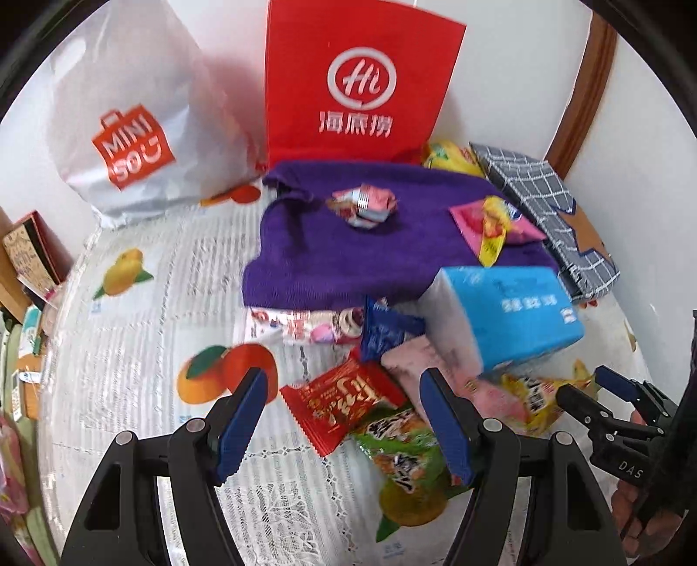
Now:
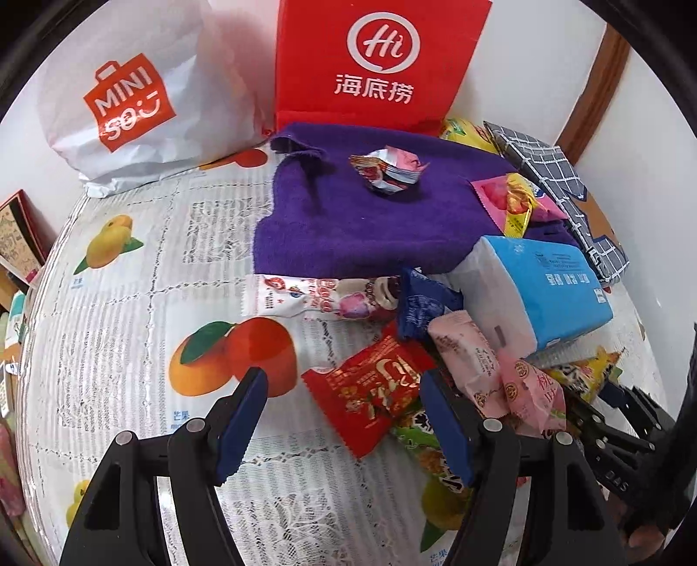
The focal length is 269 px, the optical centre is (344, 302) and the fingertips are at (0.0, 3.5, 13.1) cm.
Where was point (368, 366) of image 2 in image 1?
[331, 383]
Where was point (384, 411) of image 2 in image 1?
[342, 420]
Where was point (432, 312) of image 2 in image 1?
[391, 339]
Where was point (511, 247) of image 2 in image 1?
[467, 279]
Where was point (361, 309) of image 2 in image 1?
[329, 337]
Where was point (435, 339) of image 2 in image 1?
[386, 367]
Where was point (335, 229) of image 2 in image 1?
[313, 267]
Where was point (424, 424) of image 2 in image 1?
[375, 431]
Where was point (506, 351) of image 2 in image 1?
[460, 371]
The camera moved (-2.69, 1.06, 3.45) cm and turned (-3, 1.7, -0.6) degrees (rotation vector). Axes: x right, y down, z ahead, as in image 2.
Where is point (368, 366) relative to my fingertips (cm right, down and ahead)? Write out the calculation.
In image 1: (331, 383)
Lens distortion: small
Without the rotation = (331, 383) rotated by (3, -1.7, 0.6) degrees = (322, 368)
Parallax in x = 322 - 368 = -46 px
Pixels from centre = 322 - 344 = -22 px
Depth = (focal length × move right - pixels from centre × move ahead) / parallax = (269 × (-2.69) - (-22) × 3.45) / (-46) = (-723.61 - (-75.9)) / (-46) = -647.71 / (-46) = 14.1 cm
Right of the camera = (x - centre x) × depth / focal length = (368 - 344) × 14.1 / 269 = 1.3 cm
Down from the camera = (y - centre y) × depth / focal length = (366 - 302) × 14.1 / 269 = 3.4 cm
From the fingertips = (right, down, depth) - fingertips = (1.3, 3.4, 14.1) - (0.0, 3.5, 13.1) = (1.3, -0.1, 1.0) cm
Between the fingers? maybe
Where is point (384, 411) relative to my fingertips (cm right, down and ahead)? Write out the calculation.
In image 1: (342, 420)
Lens distortion: small
Without the rotation = (342, 420) rotated by (3, -1.7, 0.6) degrees = (333, 404)
Parallax in x = 333 - 384 = -51 px
Pixels from centre = 333 - 344 = -11 px
Depth = (focal length × move right - pixels from centre × move ahead) / parallax = (269 × (-2.69) - (-11) × 3.45) / (-51) = (-723.61 - (-37.95)) / (-51) = -685.66 / (-51) = 13.4 cm
Right of the camera ≈ 2.2 cm
Down from the camera ≈ 5.9 cm
From the fingertips = (right, down, depth) - fingertips = (2.2, 5.9, 13.4) - (0.0, 3.5, 13.1) = (2.2, 2.4, 0.3) cm
Between the fingers? no
